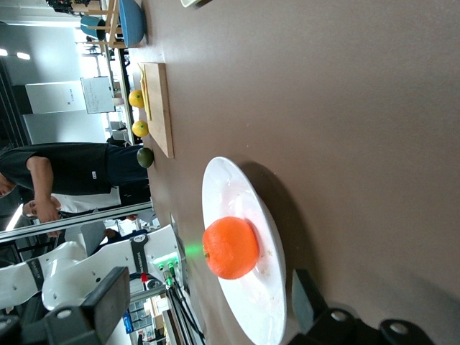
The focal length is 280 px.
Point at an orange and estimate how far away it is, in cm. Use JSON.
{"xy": [231, 247], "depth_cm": 31.5}
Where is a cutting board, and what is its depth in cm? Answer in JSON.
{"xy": [159, 120], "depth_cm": 77.9}
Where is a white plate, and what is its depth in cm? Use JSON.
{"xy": [256, 296], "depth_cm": 34.6}
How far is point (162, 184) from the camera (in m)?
1.040
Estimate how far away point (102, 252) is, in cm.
83.8
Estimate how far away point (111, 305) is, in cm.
12.6
